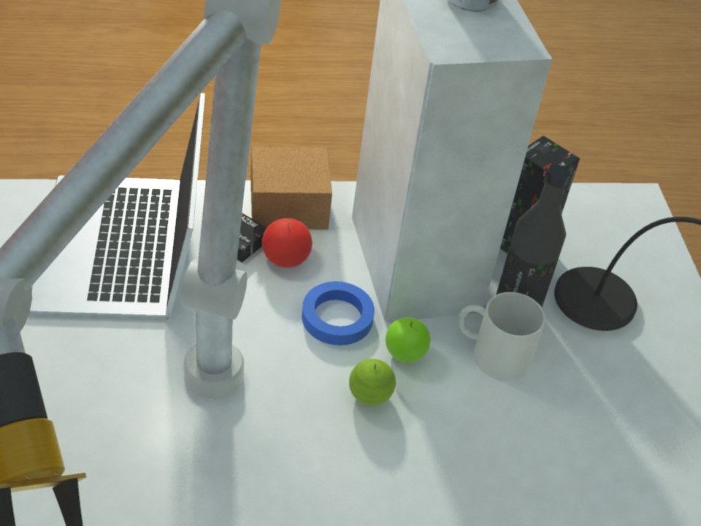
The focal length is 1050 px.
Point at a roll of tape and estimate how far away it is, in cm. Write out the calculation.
Position in the image: (333, 331)
Edge pixels: (302, 307), (372, 319)
Apparent size = sqrt((372 - 302)^2 + (319 - 307)^2) = 71 px
Physical size ≈ 11.0 cm
Distance from the camera = focal length * physical size / apparent size = 1050 * 11.0 / 71 = 162.7 cm
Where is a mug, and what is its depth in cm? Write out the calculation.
Position in the image: (502, 346)
Edge pixels: (493, 297), (523, 376)
Apparent size = sqrt((523 - 493)^2 + (376 - 297)^2) = 85 px
Physical size ≈ 13.0 cm
Distance from the camera = focal length * physical size / apparent size = 1050 * 13.0 / 85 = 160.6 cm
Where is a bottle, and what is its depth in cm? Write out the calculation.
Position in the image: (537, 242)
Edge pixels: (515, 226), (563, 240)
Apparent size = sqrt((563 - 515)^2 + (240 - 226)^2) = 50 px
Physical size ≈ 7.4 cm
Distance from the camera = focal length * physical size / apparent size = 1050 * 7.4 / 50 = 155.4 cm
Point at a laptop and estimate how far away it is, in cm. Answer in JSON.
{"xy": [127, 249], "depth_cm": 170.4}
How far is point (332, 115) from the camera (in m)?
3.128
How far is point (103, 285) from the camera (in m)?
1.643
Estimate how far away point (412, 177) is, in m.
1.452
